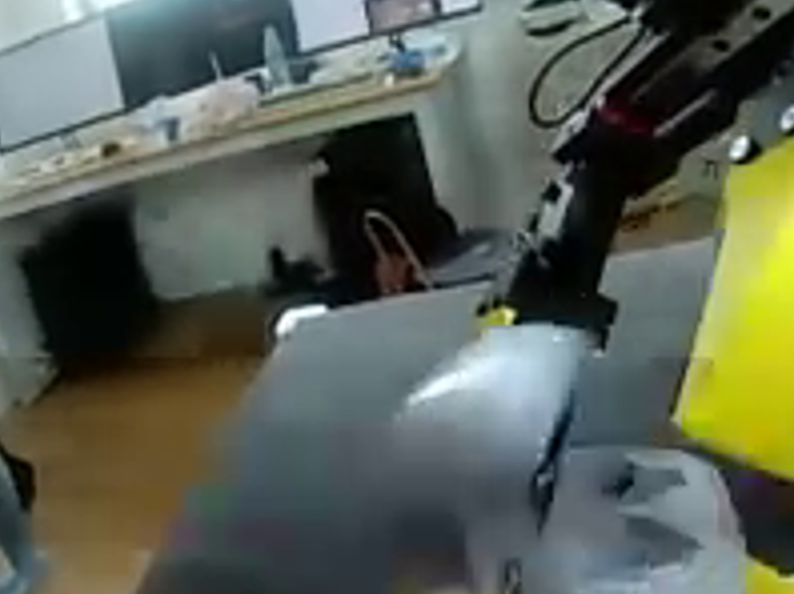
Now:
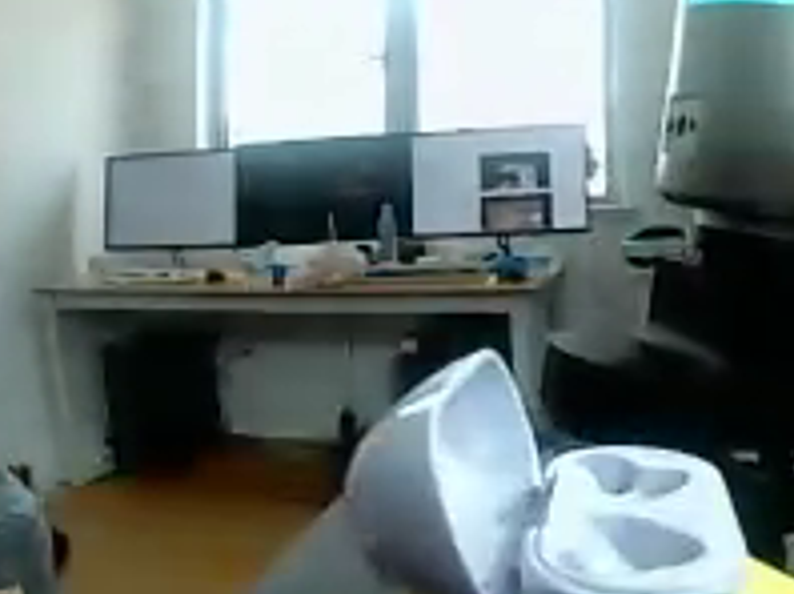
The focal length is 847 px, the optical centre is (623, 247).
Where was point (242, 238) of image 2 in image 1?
[130, 101]
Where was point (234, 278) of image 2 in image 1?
[130, 145]
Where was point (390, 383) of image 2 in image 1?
[312, 211]
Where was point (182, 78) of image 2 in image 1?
out of view
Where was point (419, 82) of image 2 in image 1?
out of view
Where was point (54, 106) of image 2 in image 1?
out of view
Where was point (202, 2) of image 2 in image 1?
out of view
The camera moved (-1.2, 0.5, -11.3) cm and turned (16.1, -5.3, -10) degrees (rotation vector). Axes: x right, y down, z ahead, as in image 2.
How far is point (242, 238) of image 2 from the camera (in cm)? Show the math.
Match in image 1: (130, 101)
Lens distortion: too large to triangulate
Depth by eye ≈ 260.3 cm
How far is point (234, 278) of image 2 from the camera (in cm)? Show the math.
Match in image 1: (130, 145)
Lens distortion: too large to triangulate
Depth by eye ≈ 236.3 cm
